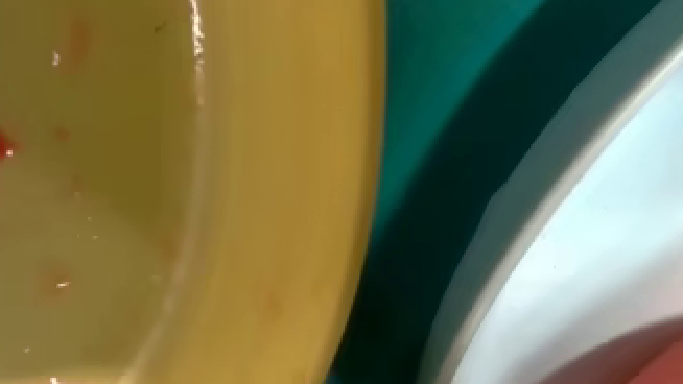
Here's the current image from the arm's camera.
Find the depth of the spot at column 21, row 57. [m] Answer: Around 0.067 m.
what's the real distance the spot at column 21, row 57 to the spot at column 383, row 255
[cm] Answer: They're about 4.5 cm apart.
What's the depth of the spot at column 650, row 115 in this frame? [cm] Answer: 7.7 cm or so.
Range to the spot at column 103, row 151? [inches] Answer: Estimated at 2.9 in.
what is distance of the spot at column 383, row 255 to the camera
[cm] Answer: Looks like 8.5 cm.
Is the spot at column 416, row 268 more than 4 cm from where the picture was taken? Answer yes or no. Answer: Yes.
